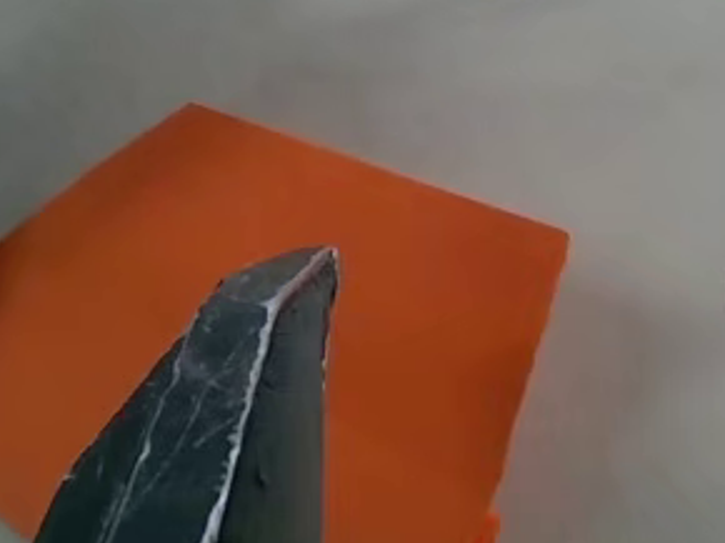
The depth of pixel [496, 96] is 17.1 centimeters.
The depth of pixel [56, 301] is 17.3 centimeters.
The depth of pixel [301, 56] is 19.2 centimeters.
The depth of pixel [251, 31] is 19.9 centimeters.
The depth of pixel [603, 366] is 13.9 centimeters.
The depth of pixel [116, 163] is 19.2 centimeters.
